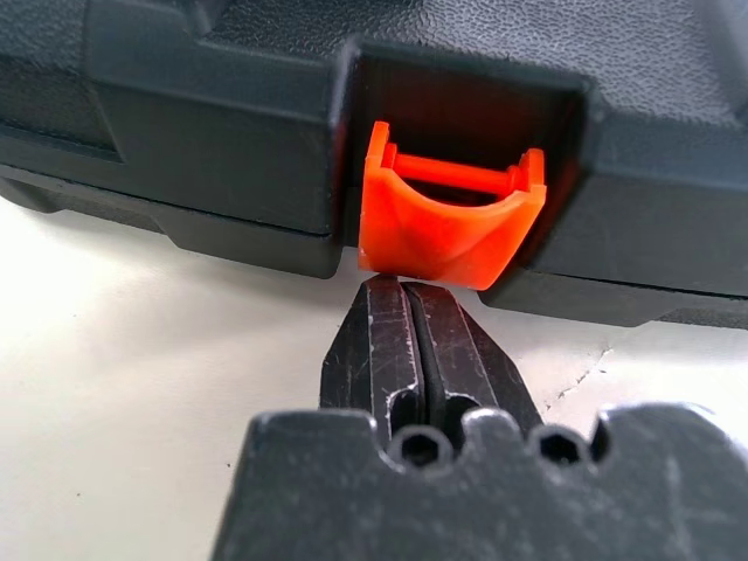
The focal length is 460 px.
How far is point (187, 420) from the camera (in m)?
0.099
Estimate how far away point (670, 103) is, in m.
0.062
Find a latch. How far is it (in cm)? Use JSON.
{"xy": [450, 228], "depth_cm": 6.7}
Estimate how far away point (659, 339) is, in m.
0.111
